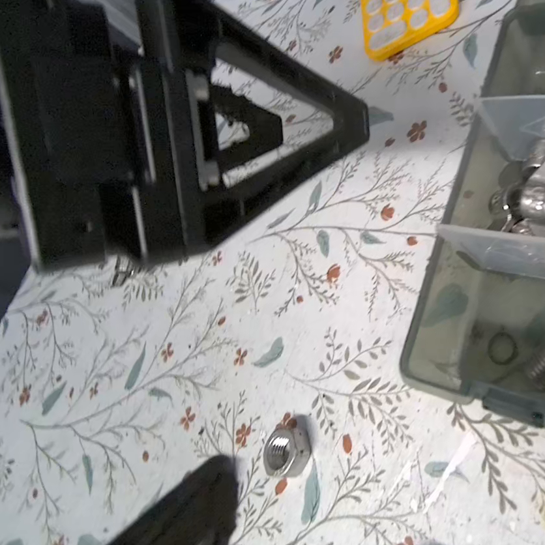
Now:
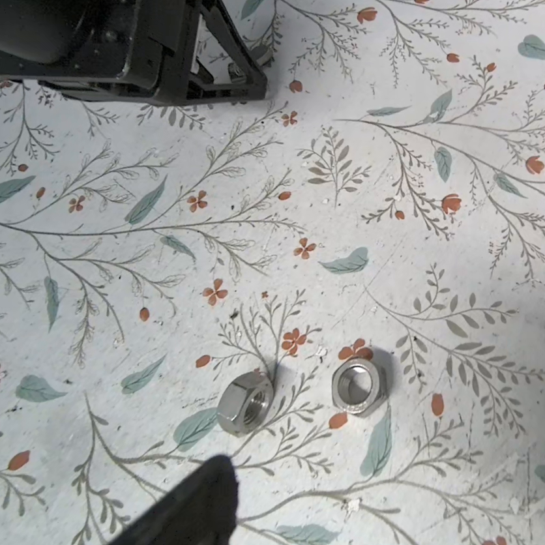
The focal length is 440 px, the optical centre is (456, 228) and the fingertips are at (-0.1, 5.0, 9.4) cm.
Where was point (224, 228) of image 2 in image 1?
[186, 365]
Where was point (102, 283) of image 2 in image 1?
[116, 444]
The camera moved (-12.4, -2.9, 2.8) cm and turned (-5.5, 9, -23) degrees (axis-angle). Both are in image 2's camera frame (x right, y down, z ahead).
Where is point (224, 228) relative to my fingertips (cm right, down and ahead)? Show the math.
Same point in image 1: (186, 365)
Lens distortion: small
With the camera's turn undone = (186, 365) rotated by (5.5, -9, 23) degrees = (57, 192)
Shift in x = 57 - 224 = -167 px
Pixels from centre = 57 - 456 = -399 px
Depth = (focal length · move right - pixels from centre · move ahead) / shift = (440 · (-12.4) - (-399) · 2.8) / (-167) = (-5456 - (-1117.2)) / (-167) = -4338.8 / (-167) = 26.0 cm
Right of the camera = (x - centre x) · depth / focal length = (224 - 456) · 26.0 / 440 = -13.7 cm
Down from the camera = (y - centre y) · depth / focal length = (228 - 228) · 26.0 / 440 = 0.0 cm
From the fingertips = (right, down, depth) - fingertips = (-13.7, 0.0, 26.0) - (-0.1, 5.0, 9.4) = (-13.6, -5.0, 16.6) cm
Would closing now pinch that exact spot? no
